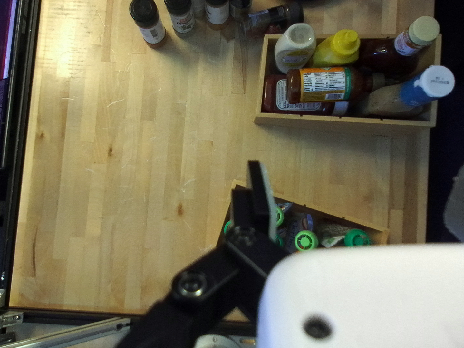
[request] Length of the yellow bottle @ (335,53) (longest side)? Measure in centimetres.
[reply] 6.6cm
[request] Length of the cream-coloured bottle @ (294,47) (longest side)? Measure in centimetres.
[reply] 9.0cm
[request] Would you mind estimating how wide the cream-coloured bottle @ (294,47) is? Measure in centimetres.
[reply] 5.5cm
